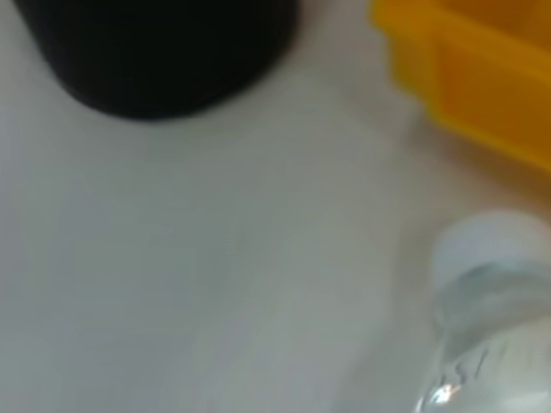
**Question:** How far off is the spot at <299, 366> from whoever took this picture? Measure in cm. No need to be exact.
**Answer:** About 27 centimeters from the camera.

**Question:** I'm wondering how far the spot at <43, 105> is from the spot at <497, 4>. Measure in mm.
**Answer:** 134 millimeters or so.

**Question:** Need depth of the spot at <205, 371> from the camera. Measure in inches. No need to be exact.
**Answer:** Approximately 11 inches.

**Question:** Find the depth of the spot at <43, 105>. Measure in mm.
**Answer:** Around 321 millimeters.

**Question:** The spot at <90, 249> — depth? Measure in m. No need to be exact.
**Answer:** 0.29 meters or so.

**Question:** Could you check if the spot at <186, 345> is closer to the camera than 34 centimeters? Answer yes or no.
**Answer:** Yes

